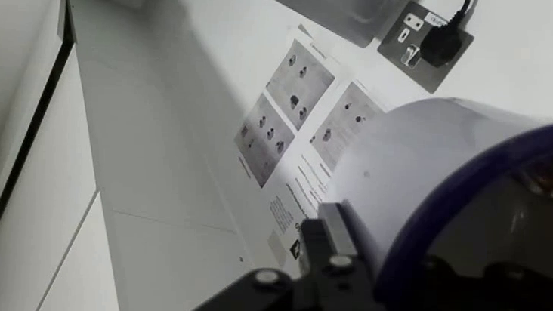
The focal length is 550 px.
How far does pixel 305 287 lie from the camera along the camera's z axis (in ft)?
0.414

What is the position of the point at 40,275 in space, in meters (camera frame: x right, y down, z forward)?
(-0.383, 0.195, 0.867)

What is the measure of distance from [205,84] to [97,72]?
204 mm

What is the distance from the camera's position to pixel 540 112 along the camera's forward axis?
0.549m

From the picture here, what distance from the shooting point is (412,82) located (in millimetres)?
684

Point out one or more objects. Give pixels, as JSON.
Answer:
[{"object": "mug", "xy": [429, 148]}]

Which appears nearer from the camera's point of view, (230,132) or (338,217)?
(338,217)

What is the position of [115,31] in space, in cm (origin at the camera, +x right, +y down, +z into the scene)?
(-36.5, -28.2, 123.9)

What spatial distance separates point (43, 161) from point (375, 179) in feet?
3.345

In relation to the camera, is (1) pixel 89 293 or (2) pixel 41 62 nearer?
(1) pixel 89 293

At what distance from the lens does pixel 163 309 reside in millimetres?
625

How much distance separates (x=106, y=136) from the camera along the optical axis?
860 mm

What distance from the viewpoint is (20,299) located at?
935mm

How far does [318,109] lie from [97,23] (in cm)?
65.4

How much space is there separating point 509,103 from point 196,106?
647 millimetres

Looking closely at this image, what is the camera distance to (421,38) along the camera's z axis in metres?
0.690

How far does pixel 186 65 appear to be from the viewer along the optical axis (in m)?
1.166

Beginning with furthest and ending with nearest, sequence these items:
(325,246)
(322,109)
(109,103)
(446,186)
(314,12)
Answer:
(109,103), (322,109), (314,12), (325,246), (446,186)
